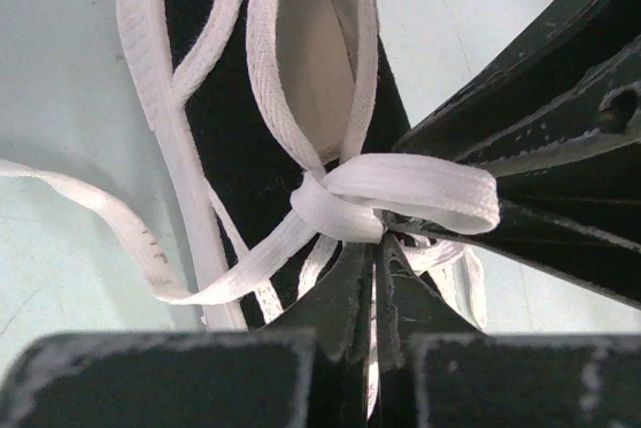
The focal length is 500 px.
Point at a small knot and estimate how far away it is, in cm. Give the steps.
Location: (340, 218)
Edge pixels: (294, 191), (380, 240)
Size in the image = sqrt((380 - 294)^2 + (240 - 191)^2) = 99 px
True size ≈ 2.5 cm
Depth = focal length * true size / size in the image = 500 * 2.5 / 99 = 12.6 cm
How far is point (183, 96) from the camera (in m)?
0.14
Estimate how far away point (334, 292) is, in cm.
9.5
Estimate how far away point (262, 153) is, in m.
0.14
